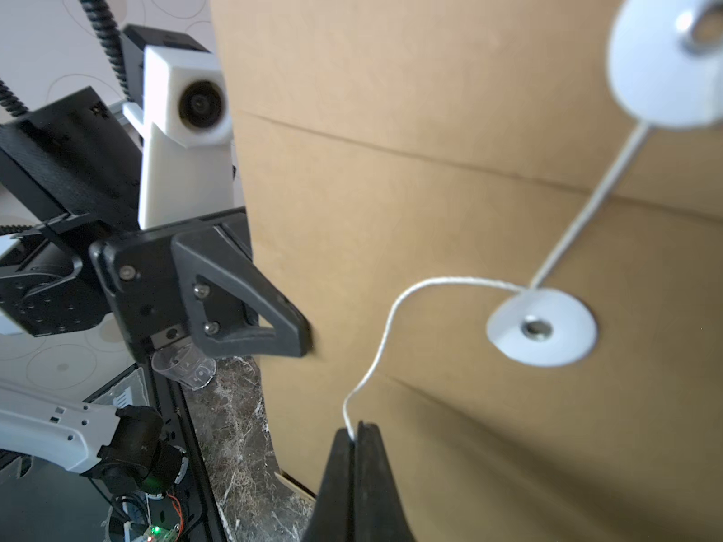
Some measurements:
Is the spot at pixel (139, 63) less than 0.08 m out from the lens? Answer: no
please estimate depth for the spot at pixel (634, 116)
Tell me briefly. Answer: The camera is separated from the spot at pixel (634, 116) by 0.049 m.
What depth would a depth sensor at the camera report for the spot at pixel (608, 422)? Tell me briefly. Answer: The range from the camera to the spot at pixel (608, 422) is 0.079 m.
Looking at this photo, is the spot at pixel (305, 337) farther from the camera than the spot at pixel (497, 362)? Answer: yes
